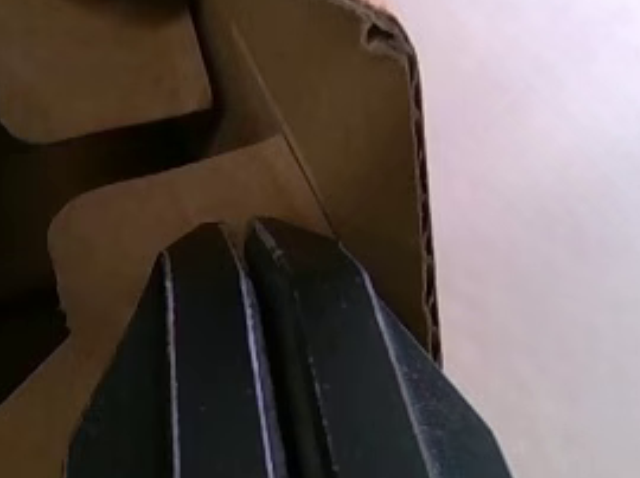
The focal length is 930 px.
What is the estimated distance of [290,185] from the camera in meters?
0.104

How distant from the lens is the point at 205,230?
0.304 feet

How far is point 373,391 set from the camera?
0.224 feet

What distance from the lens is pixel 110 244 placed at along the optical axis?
0.332 ft

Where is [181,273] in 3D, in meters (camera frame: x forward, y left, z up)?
(0.082, 0.012, -0.003)

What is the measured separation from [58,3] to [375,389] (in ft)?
0.262

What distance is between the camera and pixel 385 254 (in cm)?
9.5

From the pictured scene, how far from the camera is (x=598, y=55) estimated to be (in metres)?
0.216

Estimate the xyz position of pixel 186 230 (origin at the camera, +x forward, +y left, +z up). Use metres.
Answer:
(0.101, 0.015, 0.001)

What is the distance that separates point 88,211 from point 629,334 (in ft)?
0.341

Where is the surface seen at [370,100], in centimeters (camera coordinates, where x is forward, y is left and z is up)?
(8.9, -0.5, 1.3)

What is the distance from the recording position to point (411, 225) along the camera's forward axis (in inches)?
3.53

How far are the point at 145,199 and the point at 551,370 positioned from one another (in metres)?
0.087

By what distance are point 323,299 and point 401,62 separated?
0.072ft

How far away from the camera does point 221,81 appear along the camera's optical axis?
12.1cm

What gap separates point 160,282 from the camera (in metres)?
0.080
